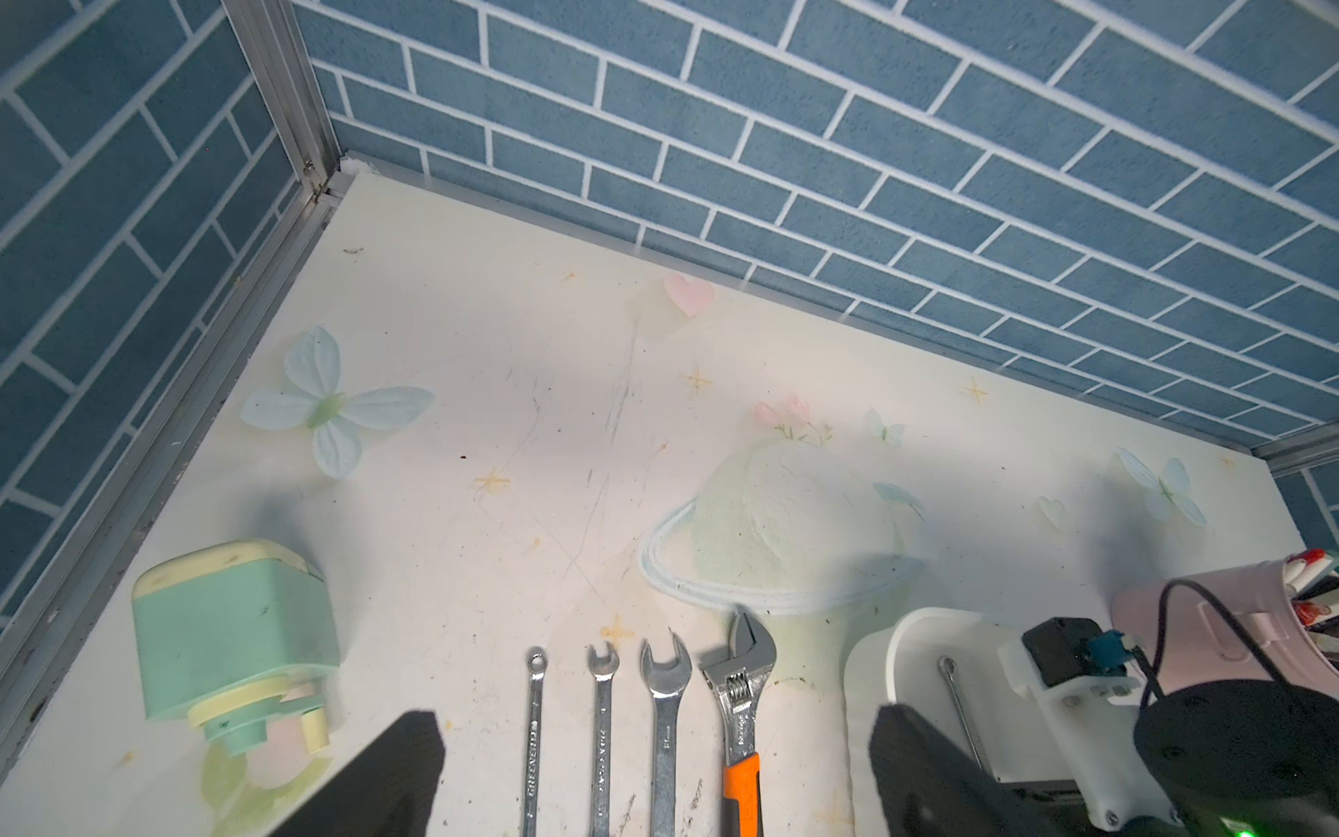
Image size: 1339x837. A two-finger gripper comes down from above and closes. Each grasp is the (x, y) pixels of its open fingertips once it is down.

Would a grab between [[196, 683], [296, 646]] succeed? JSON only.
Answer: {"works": false, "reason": "too_narrow"}

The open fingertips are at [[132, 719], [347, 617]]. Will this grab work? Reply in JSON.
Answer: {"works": true}

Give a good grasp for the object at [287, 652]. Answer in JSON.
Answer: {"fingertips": [[128, 697], [345, 597]]}

